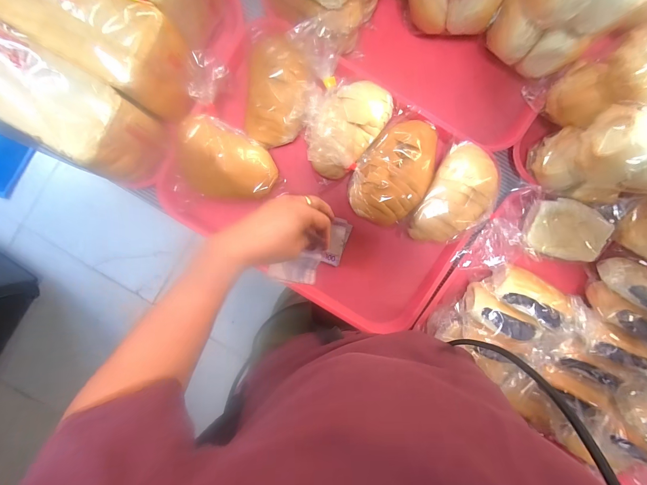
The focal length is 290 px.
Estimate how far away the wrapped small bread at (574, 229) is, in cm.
39.2
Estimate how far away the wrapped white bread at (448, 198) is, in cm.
37.7
